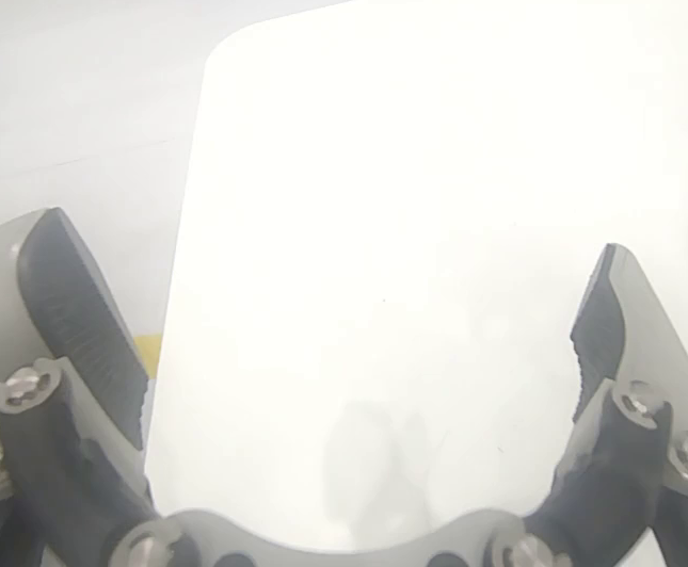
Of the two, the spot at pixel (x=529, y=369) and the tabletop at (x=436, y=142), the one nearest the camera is the spot at pixel (x=529, y=369).
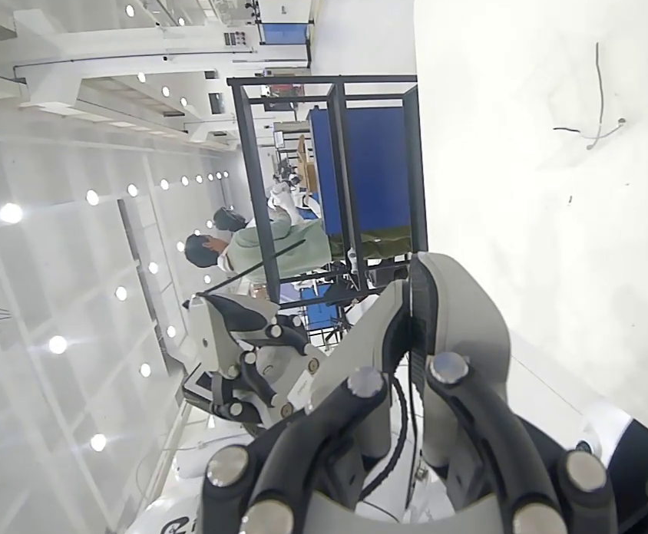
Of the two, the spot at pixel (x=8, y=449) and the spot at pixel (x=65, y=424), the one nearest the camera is the spot at pixel (x=8, y=449).
